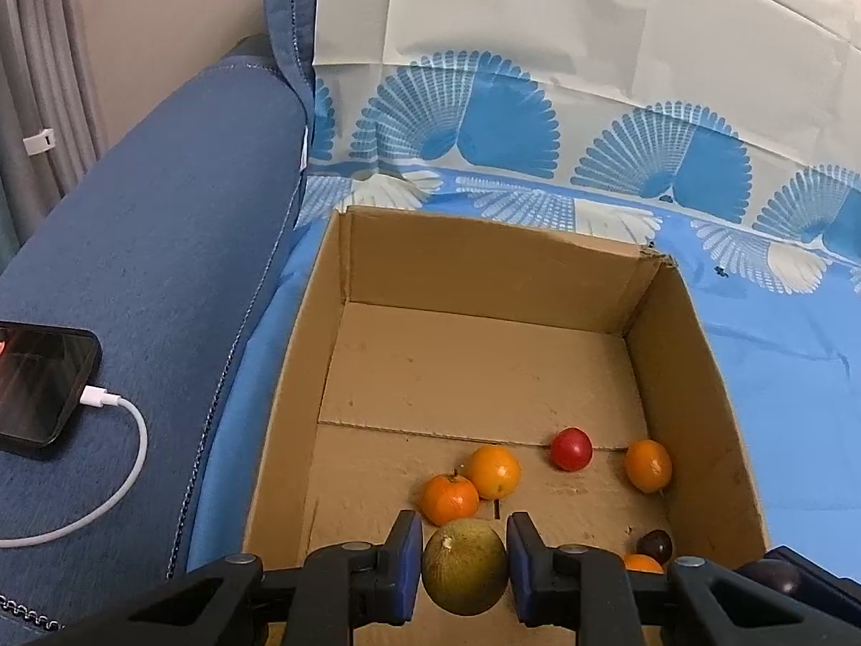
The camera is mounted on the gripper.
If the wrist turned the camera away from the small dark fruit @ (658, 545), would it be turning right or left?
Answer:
left
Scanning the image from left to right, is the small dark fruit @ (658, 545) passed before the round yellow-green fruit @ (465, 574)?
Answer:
no
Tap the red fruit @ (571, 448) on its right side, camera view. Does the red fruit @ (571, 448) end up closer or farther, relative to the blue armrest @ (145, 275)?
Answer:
closer
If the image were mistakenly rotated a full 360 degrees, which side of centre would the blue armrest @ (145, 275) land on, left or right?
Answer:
left
